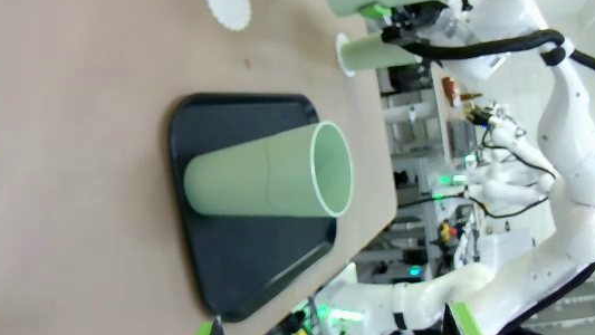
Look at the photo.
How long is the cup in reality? about 17.4 cm
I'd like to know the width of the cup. about 7.3 cm
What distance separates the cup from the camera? about 35.1 cm
